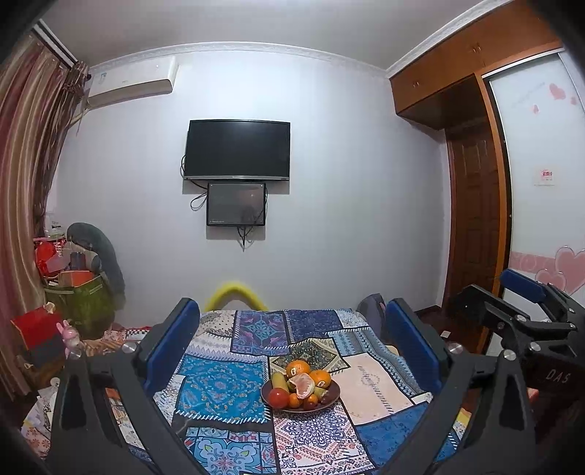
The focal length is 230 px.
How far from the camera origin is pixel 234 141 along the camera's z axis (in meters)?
1.391

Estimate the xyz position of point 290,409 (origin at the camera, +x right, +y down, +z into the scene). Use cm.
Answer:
(-0.7, 38.1, 38.3)

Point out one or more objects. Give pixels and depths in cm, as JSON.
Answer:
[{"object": "patchwork cloth", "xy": [227, 391], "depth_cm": 44.5}, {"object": "dark television", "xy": [238, 150], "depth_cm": 140.3}, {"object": "smaller screen", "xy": [236, 204], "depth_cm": 142.2}, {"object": "brown bowl", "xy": [331, 400], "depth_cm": 41.0}, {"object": "yellow-green fruit", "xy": [279, 380], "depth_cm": 47.6}]

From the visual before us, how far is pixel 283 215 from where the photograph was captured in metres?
1.578

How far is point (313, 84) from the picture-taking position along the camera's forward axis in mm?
1551

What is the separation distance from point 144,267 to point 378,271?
1.862 m

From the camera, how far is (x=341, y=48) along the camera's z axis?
1.417 m

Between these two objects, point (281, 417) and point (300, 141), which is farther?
point (300, 141)

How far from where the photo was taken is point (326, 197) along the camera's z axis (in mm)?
1644

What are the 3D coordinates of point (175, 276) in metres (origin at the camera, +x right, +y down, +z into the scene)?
(-0.835, 0.292, 1.419)

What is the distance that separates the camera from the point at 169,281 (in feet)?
4.622

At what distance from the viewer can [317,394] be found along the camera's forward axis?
0.420m

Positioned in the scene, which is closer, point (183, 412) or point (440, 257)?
point (183, 412)

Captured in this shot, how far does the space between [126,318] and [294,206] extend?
1.597m

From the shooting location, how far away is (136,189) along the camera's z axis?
130.7cm

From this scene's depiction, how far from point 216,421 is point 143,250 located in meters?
1.386

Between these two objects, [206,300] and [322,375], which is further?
[206,300]

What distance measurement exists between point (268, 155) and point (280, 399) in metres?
1.400
